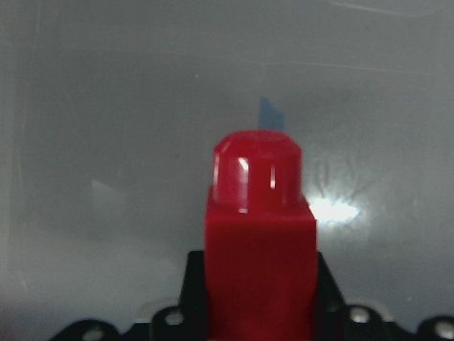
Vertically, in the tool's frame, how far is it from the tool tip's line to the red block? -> You need 0.025 metres up.
